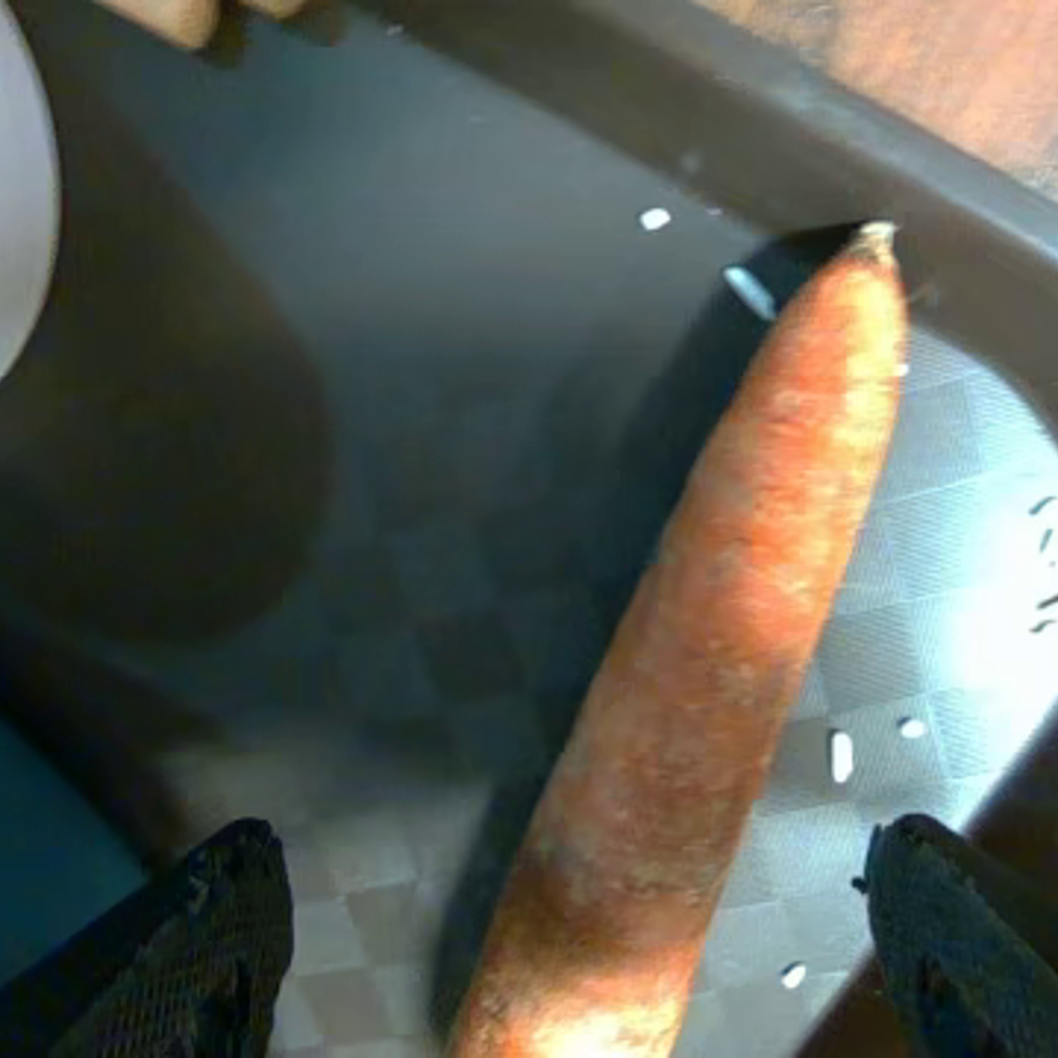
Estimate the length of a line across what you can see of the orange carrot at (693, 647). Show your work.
Actual size ~ 2.1 cm
Opposite edges: (622, 622), (799, 686)
Size in the image = sqrt((799 - 622)**2 + (686 - 622)**2) = 188 px
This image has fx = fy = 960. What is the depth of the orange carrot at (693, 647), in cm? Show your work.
Depth = focal length * actual size / size in the image = 960 * 2.1 / 188 = 10.7 cm
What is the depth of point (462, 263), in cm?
11.5
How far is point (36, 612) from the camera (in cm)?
13.7
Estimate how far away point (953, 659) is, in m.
0.117
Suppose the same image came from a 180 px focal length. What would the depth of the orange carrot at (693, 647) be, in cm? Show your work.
Depth = focal length * actual size / size in the image = 180 * 2.1 / 188 = 2.0 cm
